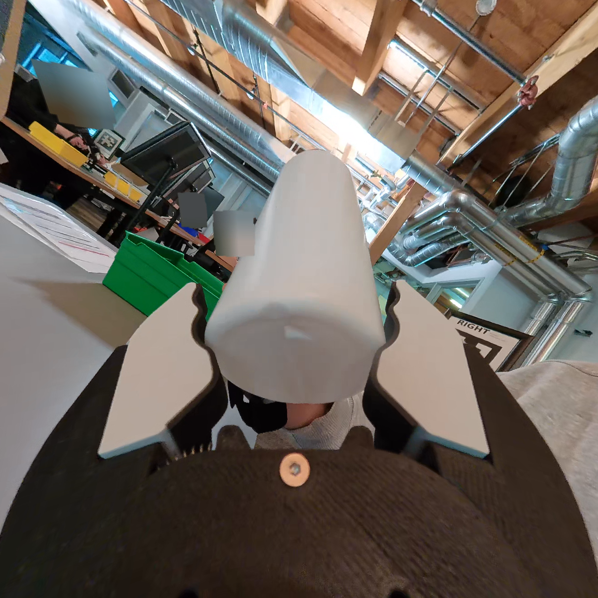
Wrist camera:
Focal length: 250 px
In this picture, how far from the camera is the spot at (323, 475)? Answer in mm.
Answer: approx. 49 mm
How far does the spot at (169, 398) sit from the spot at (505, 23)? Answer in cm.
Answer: approx. 318.0 cm
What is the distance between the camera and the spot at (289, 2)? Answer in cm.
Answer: approx. 273.4 cm
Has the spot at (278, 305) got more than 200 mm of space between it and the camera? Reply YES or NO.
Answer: NO
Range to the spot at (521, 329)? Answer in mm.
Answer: approx. 2767 mm
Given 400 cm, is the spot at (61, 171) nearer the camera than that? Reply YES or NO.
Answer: YES
